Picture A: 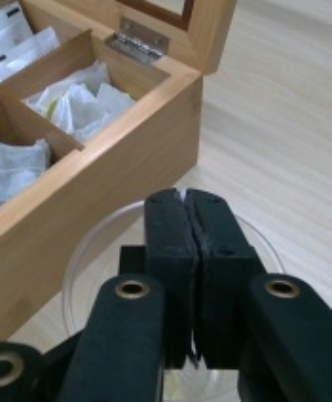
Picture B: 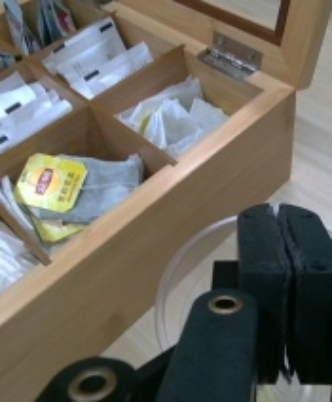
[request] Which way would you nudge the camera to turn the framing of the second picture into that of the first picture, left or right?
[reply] Right.
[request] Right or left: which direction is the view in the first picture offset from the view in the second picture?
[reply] Right.
